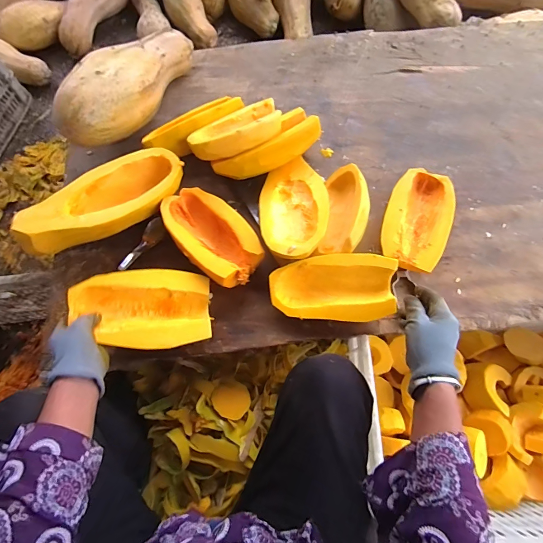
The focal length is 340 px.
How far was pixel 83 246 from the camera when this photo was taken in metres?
0.634

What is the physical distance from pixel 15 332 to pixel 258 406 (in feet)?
2.387

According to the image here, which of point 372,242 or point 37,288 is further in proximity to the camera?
point 37,288

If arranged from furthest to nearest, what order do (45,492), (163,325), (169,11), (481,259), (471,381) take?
(169,11)
(471,381)
(481,259)
(163,325)
(45,492)

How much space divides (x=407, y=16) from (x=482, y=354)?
41.03 inches

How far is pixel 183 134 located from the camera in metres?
0.641

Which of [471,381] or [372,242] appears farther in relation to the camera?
[471,381]

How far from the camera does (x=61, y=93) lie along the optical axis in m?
0.583

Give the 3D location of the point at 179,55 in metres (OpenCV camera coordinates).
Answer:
(-0.198, -0.463, 0.724)

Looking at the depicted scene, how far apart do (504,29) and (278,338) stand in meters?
0.920

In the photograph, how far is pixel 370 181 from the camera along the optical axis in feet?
2.146

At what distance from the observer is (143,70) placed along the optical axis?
2.134 feet

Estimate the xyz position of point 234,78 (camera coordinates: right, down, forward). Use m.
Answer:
(-0.087, -0.454, 0.795)

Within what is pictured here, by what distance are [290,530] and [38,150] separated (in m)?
1.272

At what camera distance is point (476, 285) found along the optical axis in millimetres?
585

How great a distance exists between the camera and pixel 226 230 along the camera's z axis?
0.596 m

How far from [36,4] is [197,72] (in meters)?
0.923

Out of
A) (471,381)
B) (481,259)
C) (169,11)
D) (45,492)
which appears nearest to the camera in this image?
(45,492)

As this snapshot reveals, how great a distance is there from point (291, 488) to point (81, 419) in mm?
274

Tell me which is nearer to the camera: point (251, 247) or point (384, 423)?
point (251, 247)

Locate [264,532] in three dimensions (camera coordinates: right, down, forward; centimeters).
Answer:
(-0.8, 31.0, 40.2)

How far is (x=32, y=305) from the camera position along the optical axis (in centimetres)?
77.8

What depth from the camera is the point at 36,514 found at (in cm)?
33.1
